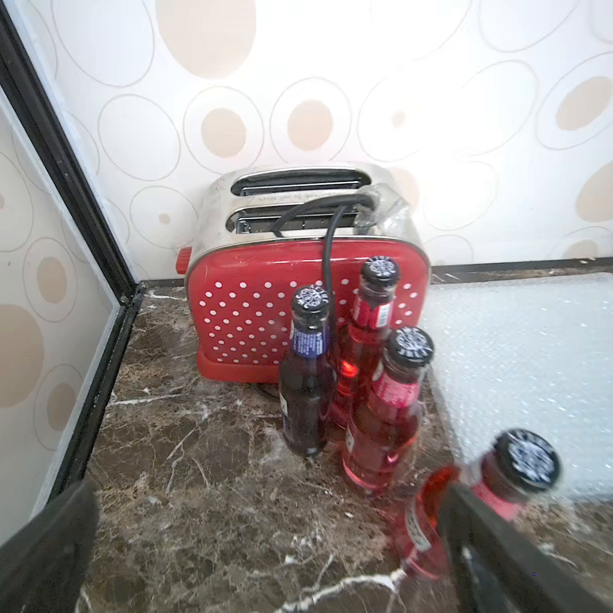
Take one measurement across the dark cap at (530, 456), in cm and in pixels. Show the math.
True size ≈ 2.7 cm
Edges: (507, 480), (546, 441)
Size in the image = √((546 - 507)² + (480 - 441)²) = 55 px
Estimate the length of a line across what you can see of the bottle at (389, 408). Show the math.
True size ≈ 4.7 cm
Edges: (360, 394), (419, 424)
Size in the image = √((419 - 360)² + (424 - 394)²) = 66 px
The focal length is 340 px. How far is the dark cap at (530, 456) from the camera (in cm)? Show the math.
Distance from the camera = focal length · true size / size in the image = 340 · 2.7 / 55 = 16.7 cm
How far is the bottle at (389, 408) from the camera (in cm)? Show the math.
Distance from the camera = focal length · true size / size in the image = 340 · 4.7 / 66 = 24.2 cm
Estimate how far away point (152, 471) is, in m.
0.381
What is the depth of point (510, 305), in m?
0.483
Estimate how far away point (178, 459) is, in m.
0.388
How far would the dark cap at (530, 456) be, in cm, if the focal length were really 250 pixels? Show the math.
Distance from the camera = focal length · true size / size in the image = 250 · 2.7 / 55 = 12.3 cm
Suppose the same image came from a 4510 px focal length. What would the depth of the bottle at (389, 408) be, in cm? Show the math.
Distance from the camera = focal length · true size / size in the image = 4510 · 4.7 / 66 = 321.2 cm
